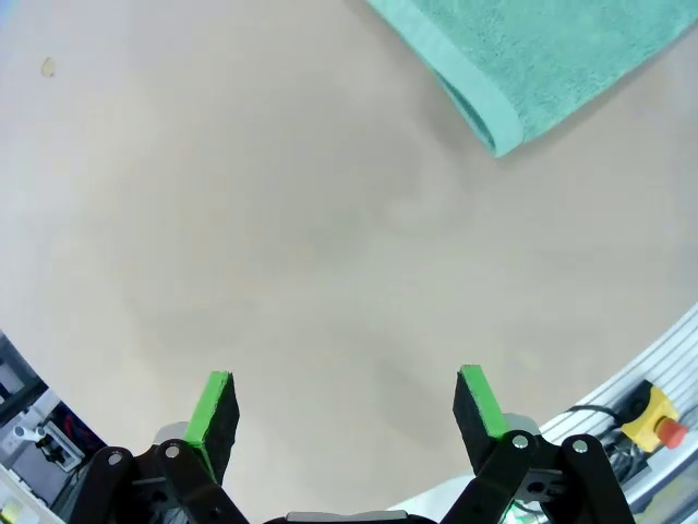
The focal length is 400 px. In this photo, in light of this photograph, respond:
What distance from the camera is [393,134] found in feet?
0.750

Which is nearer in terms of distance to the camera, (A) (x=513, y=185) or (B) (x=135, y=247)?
(A) (x=513, y=185)

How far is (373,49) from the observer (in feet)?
0.691

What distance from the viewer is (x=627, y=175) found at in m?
0.227

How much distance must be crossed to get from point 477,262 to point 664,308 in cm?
19.0

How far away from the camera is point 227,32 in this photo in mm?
208

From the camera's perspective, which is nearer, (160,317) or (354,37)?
(354,37)

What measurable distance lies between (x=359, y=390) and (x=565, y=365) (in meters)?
0.169

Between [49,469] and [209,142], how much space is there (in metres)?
2.251

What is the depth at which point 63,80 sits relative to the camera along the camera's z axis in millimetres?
216

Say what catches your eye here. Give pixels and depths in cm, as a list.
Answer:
- metal rail (654,361): 43.4 cm
- yellow button (654,419): 39.6 cm

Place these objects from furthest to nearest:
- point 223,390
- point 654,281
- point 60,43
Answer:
point 654,281
point 60,43
point 223,390

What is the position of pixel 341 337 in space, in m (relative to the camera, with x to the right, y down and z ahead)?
(-0.004, 0.050, 0.278)

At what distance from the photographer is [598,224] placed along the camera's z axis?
0.241 meters

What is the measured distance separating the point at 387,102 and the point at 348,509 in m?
0.365

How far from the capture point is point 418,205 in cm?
24.4

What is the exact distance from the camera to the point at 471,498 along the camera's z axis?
7.4cm

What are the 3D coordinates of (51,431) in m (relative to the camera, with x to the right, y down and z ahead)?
(-1.351, 0.747, 1.331)
